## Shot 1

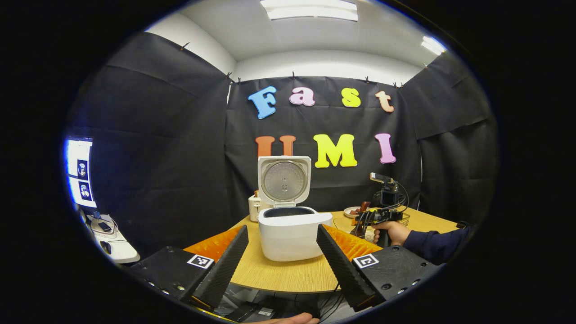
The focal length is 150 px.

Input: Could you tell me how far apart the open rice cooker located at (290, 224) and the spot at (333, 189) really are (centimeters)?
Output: Approximately 78.2 cm.
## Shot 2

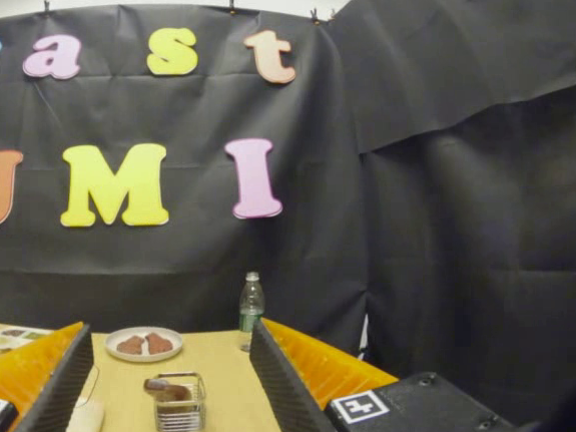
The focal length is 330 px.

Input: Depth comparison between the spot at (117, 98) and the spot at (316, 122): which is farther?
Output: The spot at (316, 122).
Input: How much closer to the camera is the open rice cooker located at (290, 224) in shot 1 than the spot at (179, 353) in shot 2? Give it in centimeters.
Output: 33.6 cm.
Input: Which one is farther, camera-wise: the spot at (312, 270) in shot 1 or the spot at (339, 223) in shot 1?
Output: The spot at (339, 223) in shot 1.
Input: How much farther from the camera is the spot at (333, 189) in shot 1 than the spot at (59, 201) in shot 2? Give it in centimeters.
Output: 23.2 cm.
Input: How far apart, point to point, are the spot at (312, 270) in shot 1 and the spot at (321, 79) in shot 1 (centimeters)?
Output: Approximately 154.1 cm.
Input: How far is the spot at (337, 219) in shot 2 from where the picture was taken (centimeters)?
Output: Approximately 116.9 cm.
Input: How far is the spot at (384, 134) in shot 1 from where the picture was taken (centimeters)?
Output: Approximately 102.5 cm.
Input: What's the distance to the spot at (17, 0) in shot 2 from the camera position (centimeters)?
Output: Approximately 95.4 cm.
